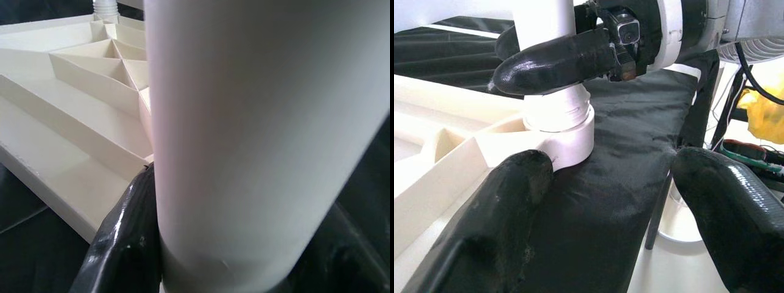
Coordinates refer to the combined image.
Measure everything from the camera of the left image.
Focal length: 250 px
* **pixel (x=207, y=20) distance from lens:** 0.04 meters
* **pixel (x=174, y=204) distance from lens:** 0.05 meters
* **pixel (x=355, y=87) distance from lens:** 0.04 meters
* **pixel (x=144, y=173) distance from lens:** 0.07 meters
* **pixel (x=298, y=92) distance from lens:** 0.04 meters
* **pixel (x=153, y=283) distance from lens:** 0.06 meters
